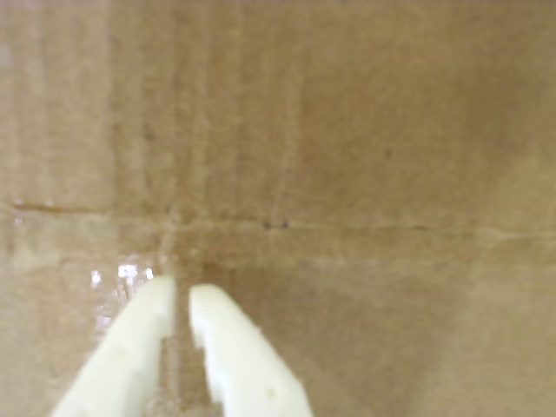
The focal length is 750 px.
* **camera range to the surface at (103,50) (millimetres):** 93
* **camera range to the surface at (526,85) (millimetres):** 100
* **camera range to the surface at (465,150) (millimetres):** 102
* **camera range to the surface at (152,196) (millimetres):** 100
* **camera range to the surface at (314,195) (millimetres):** 102
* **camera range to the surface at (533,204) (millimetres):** 106
